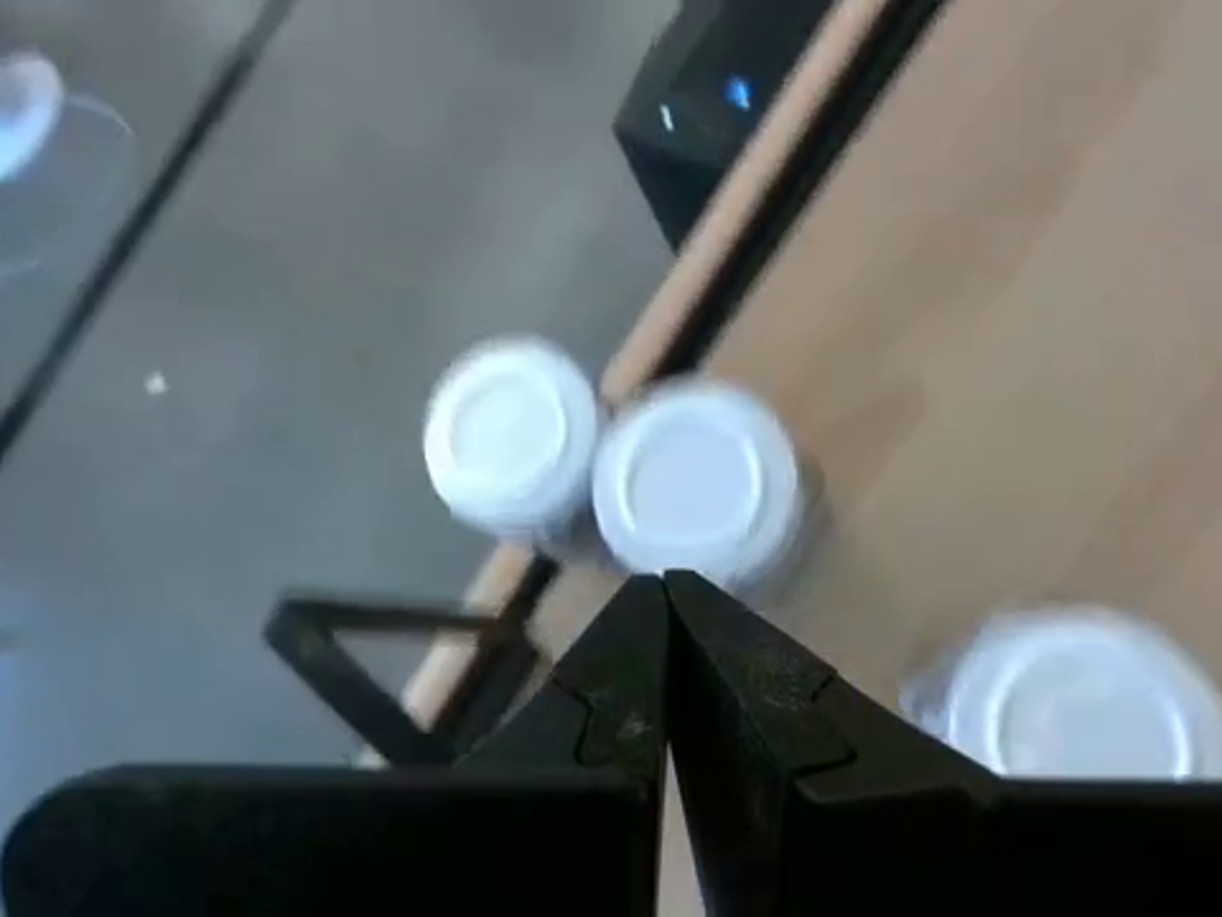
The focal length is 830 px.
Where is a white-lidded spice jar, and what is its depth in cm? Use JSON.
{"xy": [512, 411], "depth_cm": 18.9}
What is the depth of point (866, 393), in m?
0.271
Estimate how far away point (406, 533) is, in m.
1.260
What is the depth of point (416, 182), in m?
1.422
